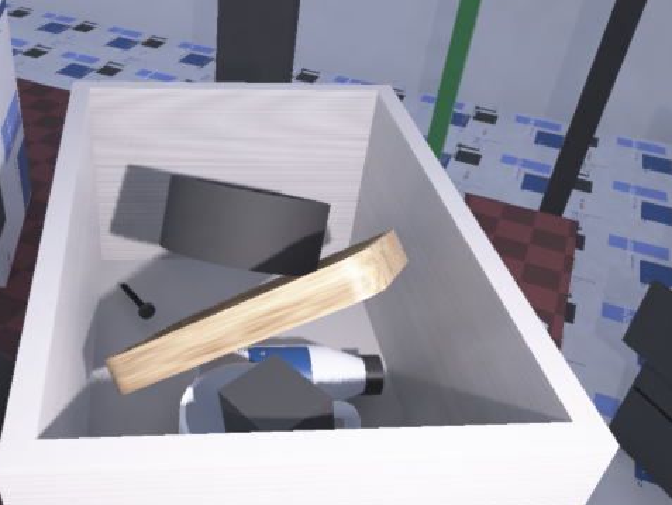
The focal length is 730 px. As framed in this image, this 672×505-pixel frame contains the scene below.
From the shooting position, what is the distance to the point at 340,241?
0.696m

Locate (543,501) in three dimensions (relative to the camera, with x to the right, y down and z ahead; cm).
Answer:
(9.3, 11.4, 34.5)

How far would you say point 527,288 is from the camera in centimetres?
71.1

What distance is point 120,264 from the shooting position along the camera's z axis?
2.131ft

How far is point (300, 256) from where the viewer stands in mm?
467

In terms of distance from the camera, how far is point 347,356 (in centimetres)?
53.5

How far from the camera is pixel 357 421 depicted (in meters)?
0.442

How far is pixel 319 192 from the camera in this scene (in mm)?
659

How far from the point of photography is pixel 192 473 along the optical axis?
28.9 centimetres

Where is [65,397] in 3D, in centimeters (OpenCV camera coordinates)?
(-14.6, 7.8, 37.6)

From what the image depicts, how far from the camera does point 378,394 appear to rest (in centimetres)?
54.1
